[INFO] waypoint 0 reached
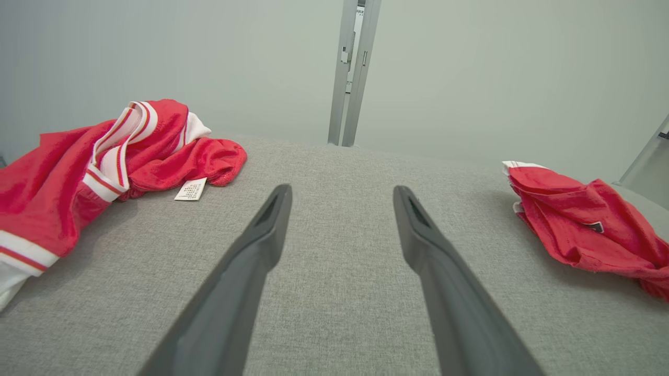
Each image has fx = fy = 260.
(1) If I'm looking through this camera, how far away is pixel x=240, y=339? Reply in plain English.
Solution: The distance between the lens and pixel x=240, y=339 is 6.2 centimeters.
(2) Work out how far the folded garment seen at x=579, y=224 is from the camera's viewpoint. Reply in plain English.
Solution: The folded garment seen at x=579, y=224 appears at a camera distance of 25.6 centimeters.
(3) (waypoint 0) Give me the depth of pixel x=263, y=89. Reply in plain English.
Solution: Pixel x=263, y=89 sits 68.0 centimeters from the camera.
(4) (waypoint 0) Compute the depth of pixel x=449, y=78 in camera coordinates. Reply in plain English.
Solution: Measured from the camera, pixel x=449, y=78 is 66.5 centimeters away.
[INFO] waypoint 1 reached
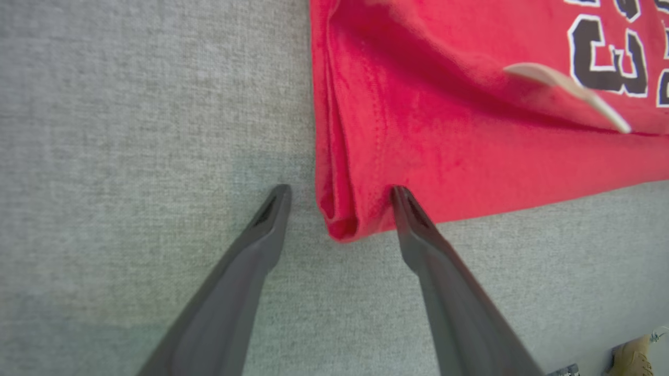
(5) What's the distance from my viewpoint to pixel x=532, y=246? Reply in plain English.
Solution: The depth of pixel x=532, y=246 is 13.2 centimeters.
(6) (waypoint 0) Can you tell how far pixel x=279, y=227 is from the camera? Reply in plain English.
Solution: Pixel x=279, y=227 is at a depth of 8.5 centimeters.
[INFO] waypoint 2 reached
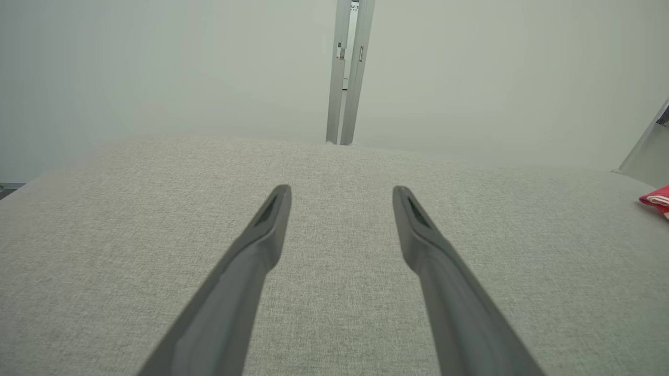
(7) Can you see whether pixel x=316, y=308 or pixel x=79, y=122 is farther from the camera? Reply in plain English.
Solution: Between pixel x=316, y=308 and pixel x=79, y=122, the more distant from the lens is pixel x=79, y=122.
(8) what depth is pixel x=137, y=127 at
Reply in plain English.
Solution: Pixel x=137, y=127 has a depth from the camera of 69.8 centimeters.
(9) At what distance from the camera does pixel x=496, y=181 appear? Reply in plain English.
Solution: From the lens, pixel x=496, y=181 is about 37.5 centimeters away.
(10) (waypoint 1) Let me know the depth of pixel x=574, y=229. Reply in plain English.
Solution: In camera coordinates, pixel x=574, y=229 has a depth of 14.0 centimeters.
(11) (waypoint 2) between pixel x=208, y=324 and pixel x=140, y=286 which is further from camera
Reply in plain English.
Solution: Seen from the camera, of pixel x=208, y=324 and pixel x=140, y=286 the further one is pixel x=140, y=286.
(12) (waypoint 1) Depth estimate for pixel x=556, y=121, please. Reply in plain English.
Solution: Pixel x=556, y=121 sits 12.2 centimeters from the camera.
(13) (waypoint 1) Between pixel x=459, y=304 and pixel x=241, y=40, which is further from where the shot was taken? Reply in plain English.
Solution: When pixel x=241, y=40 and pixel x=459, y=304 are compared by camera distance, the farther is pixel x=241, y=40.
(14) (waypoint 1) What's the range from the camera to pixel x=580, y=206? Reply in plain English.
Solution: The depth of pixel x=580, y=206 is 14.0 centimeters.
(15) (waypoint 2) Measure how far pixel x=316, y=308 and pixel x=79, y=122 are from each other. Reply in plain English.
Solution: A straight line from pixel x=316, y=308 to pixel x=79, y=122 would be 89.8 centimeters long.
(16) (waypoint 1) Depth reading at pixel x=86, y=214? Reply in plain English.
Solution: Pixel x=86, y=214 has a depth from the camera of 7.7 centimeters.
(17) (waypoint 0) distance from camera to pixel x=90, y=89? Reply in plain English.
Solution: Pixel x=90, y=89 lies at roughly 67.5 centimeters from the camera.
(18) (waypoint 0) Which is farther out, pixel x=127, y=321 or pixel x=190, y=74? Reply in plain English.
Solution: For pixel x=127, y=321 versus pixel x=190, y=74, the deeper object is pixel x=190, y=74.
